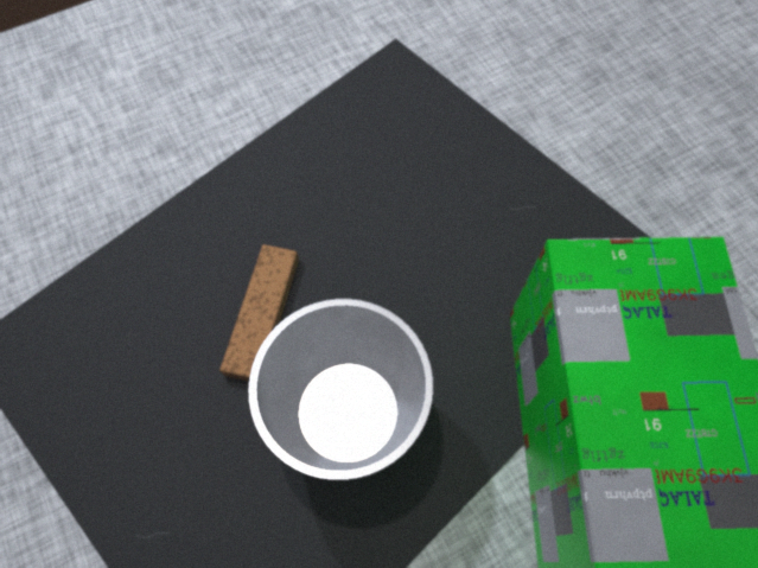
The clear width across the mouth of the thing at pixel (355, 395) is 8 centimetres.
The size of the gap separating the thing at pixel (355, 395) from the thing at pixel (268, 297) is 2 centimetres.
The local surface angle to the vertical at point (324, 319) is 7°.
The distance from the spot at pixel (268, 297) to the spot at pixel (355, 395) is 8 centimetres.
